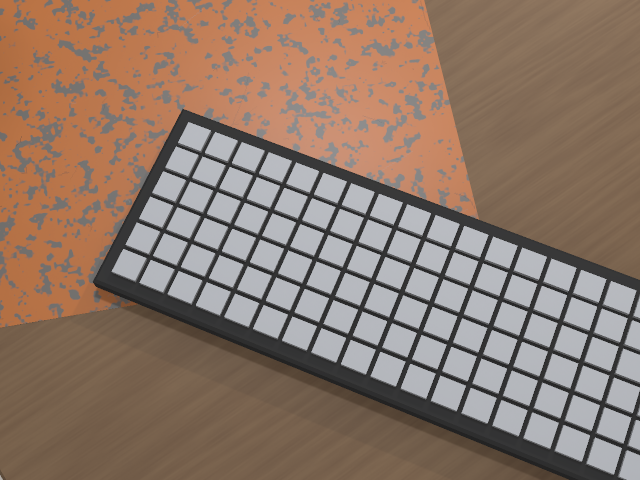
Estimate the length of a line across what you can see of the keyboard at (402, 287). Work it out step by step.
Actual size ≈ 13.0 cm
Edge pixels: (360, 394), (436, 204)
Size in the image = sqrt((436 - 360)^2 + (394 - 204)^2) = 205 px
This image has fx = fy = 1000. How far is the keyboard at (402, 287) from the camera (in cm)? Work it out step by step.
Distance = focal length * actual size / size in the image = 1000 * 13.0 / 205 = 63.4 cm
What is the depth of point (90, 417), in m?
0.603
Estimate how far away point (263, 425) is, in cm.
60.0
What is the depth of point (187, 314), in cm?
61.0
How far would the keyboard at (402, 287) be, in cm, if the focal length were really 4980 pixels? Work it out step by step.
Distance = focal length * actual size / size in the image = 4980 * 13.0 / 205 = 315.8 cm
